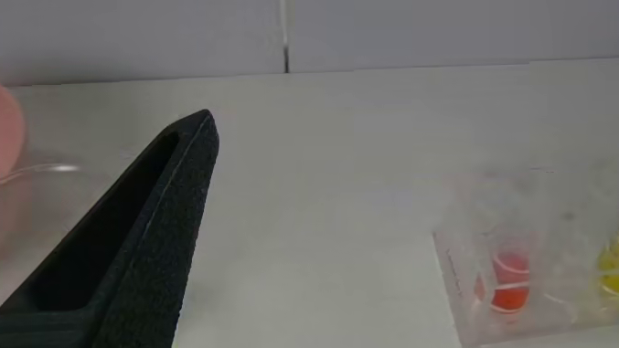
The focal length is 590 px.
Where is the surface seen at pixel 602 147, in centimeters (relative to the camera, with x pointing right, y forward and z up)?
(24.0, 45.2, 2.1)

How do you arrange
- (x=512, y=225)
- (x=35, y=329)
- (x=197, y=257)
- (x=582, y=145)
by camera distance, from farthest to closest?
(x=582, y=145)
(x=197, y=257)
(x=512, y=225)
(x=35, y=329)

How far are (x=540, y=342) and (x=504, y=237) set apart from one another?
0.242 ft

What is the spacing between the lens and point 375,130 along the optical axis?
472 mm

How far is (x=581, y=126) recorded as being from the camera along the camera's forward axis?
0.468 metres

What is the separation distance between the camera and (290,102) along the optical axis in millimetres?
493

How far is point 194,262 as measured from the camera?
0.404m

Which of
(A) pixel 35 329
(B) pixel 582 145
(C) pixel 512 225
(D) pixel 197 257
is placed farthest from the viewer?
(B) pixel 582 145

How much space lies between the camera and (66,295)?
0.083m

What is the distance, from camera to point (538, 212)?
0.413 m

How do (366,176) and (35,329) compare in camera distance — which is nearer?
(35,329)

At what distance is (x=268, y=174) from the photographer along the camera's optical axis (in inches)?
17.57

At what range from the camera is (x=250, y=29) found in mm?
473

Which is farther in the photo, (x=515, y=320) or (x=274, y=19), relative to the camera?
(x=274, y=19)

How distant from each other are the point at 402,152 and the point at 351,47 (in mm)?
104

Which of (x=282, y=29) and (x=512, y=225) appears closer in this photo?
(x=512, y=225)

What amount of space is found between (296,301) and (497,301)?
125mm

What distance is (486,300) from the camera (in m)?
0.343

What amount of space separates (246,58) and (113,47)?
0.099 meters

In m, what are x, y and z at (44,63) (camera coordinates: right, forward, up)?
(-0.199, 0.485, 0.085)

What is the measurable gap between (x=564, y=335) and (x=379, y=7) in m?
0.279

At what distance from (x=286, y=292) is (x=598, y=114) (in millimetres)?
303

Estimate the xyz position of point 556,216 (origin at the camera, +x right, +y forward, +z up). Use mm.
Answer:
(180, 409, -32)
